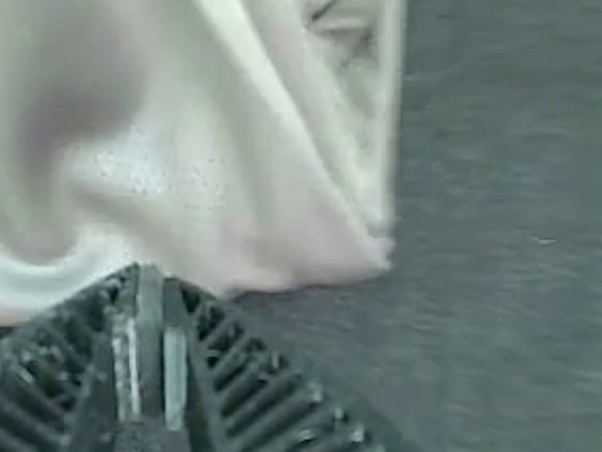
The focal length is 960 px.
### Guess how far the spot at pixel 365,304 is from the lens. Use cm.
~17.1 cm

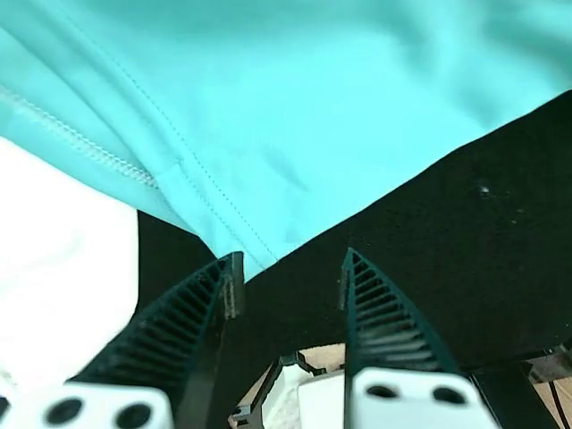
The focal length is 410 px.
### Guess how far the spot at pixel 17,298 is from the lens. Use cm.
~20.7 cm

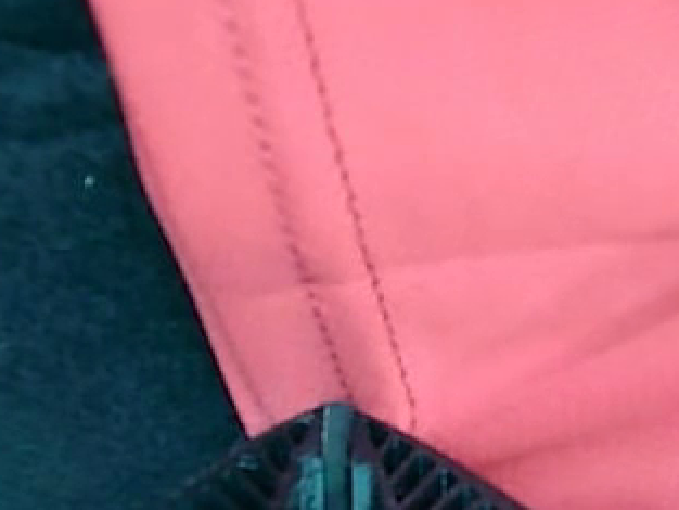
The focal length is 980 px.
### Guess how far the spot at pixel 667,430 is from the lens. Use cm.
~13.7 cm

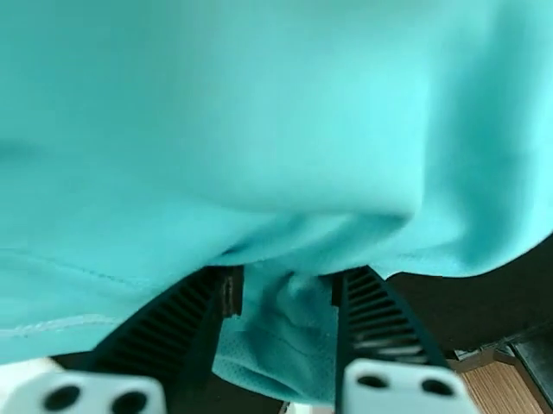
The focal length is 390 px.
### Guess how far the spot at pixel 99,381 is from the lens. Use cm.
~7.3 cm

